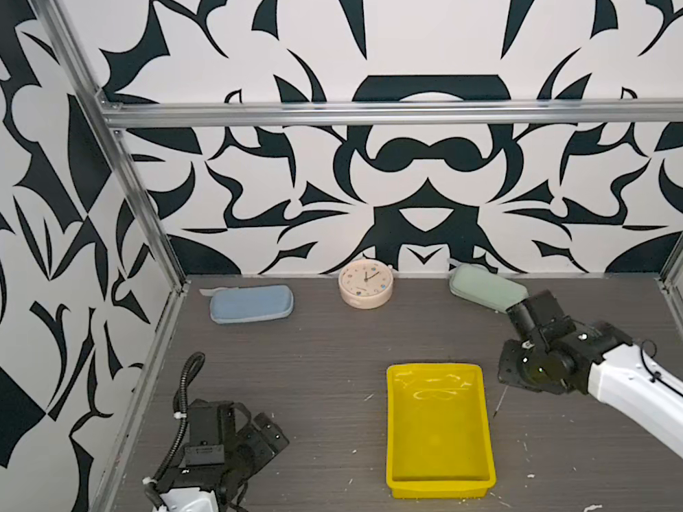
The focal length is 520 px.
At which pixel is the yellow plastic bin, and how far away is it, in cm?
(440, 445), 95.9 cm
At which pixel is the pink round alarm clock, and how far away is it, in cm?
(364, 284), 118.4 cm
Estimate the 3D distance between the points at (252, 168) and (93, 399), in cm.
53.6
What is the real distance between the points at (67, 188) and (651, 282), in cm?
123.2
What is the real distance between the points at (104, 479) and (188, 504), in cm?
52.4
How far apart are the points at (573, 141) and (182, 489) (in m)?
0.91
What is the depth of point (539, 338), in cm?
66.3
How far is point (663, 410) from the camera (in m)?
0.52
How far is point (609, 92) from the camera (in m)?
0.95
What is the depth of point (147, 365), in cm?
114.2
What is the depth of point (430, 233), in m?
1.19
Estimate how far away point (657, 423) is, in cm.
53.3
